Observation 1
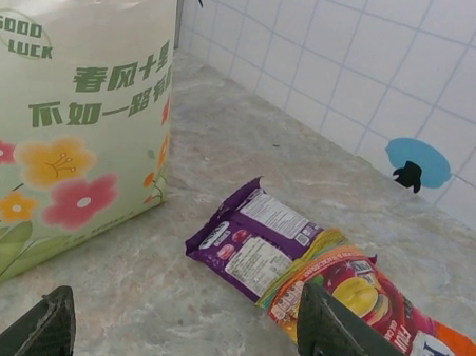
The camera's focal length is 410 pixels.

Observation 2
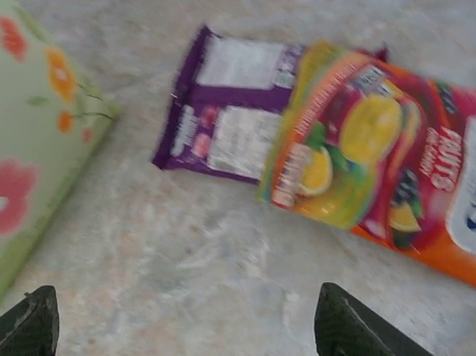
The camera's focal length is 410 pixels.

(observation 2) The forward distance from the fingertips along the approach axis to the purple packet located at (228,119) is 22.1 centimetres.
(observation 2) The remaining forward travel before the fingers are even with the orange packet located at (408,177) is 14.4 centimetres.
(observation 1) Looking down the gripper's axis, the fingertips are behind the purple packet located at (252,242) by 25.4 centimetres.
